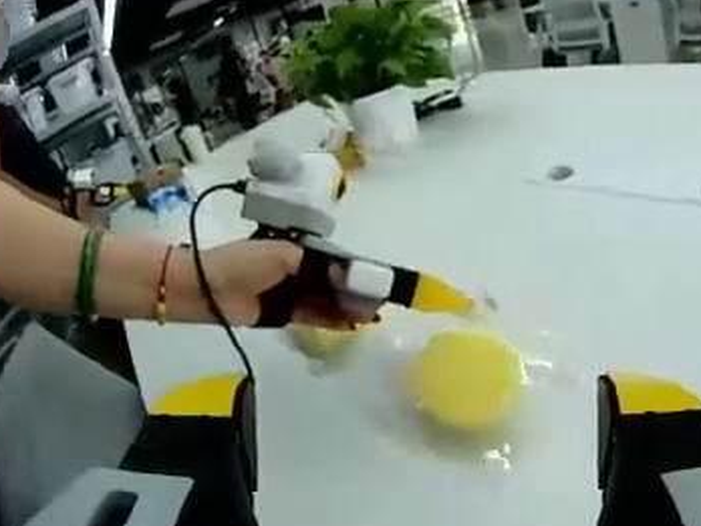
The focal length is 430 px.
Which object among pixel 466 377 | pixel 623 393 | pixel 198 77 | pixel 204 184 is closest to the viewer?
pixel 623 393

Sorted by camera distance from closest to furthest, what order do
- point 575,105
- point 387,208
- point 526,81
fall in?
point 387,208 → point 575,105 → point 526,81

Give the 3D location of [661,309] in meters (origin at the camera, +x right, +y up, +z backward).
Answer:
(0.253, -0.049, -0.284)

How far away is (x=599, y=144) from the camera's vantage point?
1.804 feet

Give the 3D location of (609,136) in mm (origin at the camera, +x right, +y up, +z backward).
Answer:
(408, 194, -561)

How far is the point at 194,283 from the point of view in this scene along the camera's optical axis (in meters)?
0.290

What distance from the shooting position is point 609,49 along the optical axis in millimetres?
2482

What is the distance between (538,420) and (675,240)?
23.8 cm

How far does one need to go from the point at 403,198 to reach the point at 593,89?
0.514m

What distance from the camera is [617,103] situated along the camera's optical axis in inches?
25.54

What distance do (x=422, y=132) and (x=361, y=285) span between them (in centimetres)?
71.9

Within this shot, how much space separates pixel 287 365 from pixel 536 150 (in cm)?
50.1

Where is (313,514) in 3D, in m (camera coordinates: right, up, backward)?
(-0.036, -0.191, -0.281)

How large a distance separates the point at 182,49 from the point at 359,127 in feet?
18.397

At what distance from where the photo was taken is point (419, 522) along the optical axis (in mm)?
246

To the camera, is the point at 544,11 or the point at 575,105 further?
the point at 544,11

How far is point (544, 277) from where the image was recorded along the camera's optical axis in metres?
0.386

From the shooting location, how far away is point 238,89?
5.524 metres

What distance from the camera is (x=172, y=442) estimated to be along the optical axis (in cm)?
8.5

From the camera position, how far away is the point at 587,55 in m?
2.758

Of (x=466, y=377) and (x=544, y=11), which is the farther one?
(x=544, y=11)

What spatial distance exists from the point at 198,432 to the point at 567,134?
715 millimetres
